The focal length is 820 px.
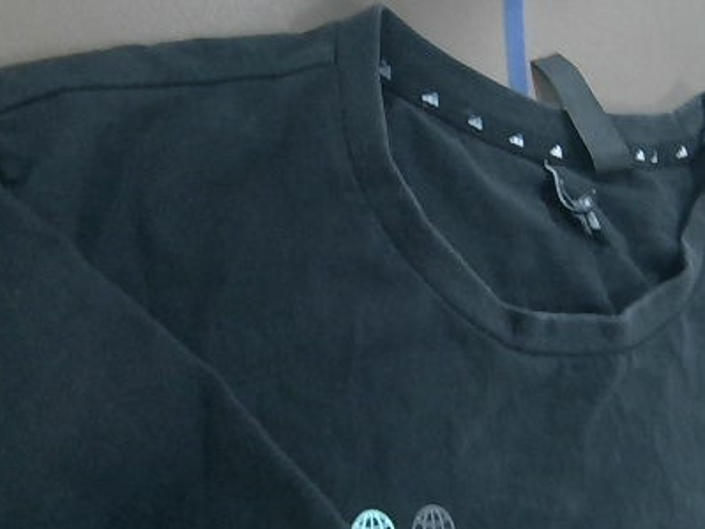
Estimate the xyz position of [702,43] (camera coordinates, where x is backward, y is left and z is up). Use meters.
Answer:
(-0.403, -0.171, 0.108)

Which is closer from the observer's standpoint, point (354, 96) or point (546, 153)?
point (354, 96)

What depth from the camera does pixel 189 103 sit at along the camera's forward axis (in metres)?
0.267

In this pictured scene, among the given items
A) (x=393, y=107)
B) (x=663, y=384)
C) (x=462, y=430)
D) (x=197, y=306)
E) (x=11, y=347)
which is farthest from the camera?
(x=663, y=384)

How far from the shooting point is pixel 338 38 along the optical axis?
0.962 ft

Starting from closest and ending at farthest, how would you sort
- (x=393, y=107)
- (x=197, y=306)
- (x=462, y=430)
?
(x=197, y=306) < (x=462, y=430) < (x=393, y=107)

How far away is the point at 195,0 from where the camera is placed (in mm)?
283

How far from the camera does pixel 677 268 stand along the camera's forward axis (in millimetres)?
353

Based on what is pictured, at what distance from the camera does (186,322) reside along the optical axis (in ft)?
0.822

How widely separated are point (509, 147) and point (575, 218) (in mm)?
39

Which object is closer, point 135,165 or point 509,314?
point 135,165

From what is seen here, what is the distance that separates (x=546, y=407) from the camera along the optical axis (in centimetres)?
30.1

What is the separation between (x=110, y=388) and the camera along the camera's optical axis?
23.3 cm

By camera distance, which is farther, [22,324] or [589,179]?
[589,179]

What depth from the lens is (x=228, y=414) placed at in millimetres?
232

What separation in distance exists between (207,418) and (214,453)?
10 mm

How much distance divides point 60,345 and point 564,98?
0.224 metres

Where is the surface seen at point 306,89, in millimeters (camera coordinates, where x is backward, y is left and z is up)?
(-285, 15, 59)

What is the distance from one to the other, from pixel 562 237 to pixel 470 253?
1.74 inches

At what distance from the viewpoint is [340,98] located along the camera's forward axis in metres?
0.287

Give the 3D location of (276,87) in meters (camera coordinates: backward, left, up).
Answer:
(-0.281, 0.025, 0.059)

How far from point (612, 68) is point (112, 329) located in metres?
0.251

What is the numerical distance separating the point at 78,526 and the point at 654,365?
8.98 inches
